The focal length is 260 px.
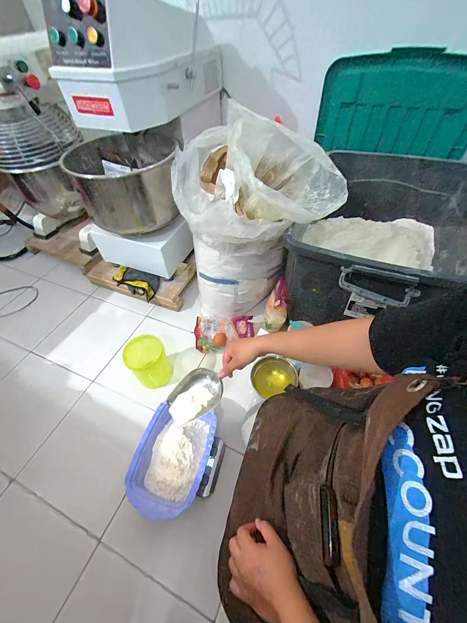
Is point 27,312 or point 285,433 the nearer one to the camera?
point 285,433

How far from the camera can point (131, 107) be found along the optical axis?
28.01 inches

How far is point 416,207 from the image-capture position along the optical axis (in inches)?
39.09

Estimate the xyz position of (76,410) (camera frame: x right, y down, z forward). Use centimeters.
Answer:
(-47.7, 30.1, 78.3)

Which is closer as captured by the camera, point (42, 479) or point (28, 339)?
point (42, 479)

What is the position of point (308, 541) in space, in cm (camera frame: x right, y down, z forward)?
(10.4, 32.0, 36.0)

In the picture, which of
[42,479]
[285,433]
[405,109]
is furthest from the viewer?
[405,109]

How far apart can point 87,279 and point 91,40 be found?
78.2 centimetres

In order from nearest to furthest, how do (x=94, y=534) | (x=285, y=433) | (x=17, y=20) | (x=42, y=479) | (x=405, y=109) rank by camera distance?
(x=285, y=433) → (x=94, y=534) → (x=42, y=479) → (x=405, y=109) → (x=17, y=20)

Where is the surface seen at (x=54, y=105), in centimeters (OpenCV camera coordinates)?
(-64.8, -74.5, 93.5)

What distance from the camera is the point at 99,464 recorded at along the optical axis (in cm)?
70.0

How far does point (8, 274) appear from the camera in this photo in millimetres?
1193

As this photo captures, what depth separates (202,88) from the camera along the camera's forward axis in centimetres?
80.3

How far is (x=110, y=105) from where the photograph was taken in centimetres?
68.1

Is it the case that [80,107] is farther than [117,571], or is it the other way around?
[80,107]

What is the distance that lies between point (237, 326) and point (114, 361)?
1.441 ft

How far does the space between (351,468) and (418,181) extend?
1.063 metres

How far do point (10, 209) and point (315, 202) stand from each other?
1.510 meters

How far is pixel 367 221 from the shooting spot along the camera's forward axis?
3.366 feet

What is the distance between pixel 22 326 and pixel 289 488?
1.097 metres

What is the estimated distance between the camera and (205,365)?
34.43 inches

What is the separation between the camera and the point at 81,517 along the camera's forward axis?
2.053 ft

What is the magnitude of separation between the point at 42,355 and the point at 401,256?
52.71 inches
